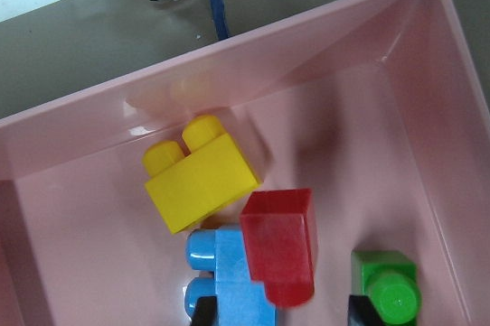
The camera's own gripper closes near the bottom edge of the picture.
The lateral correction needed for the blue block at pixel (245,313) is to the left.
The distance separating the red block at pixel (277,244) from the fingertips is 3.4cm.
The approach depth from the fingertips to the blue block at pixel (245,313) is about 9.4cm.
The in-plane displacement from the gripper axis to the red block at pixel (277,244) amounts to 0.1cm to the left and 2.1cm up.
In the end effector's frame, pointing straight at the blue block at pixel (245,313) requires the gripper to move down.
